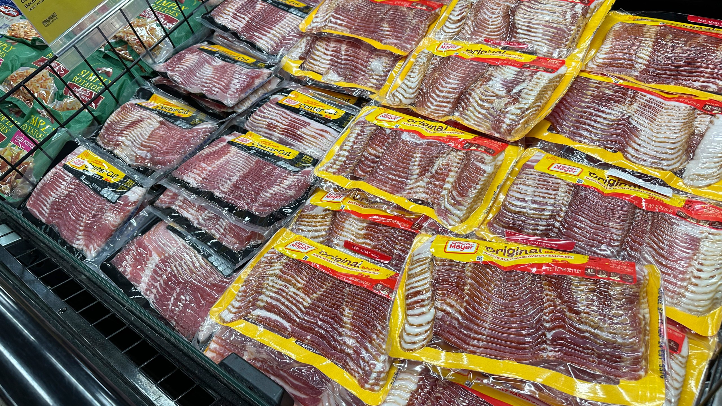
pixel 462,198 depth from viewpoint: 29.7 inches
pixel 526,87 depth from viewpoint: 31.9 inches
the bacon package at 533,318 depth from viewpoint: 23.8 inches
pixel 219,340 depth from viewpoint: 27.3 inches
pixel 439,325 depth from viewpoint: 24.1 inches
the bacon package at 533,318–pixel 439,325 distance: 4.2 inches
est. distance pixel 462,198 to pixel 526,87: 8.2 inches
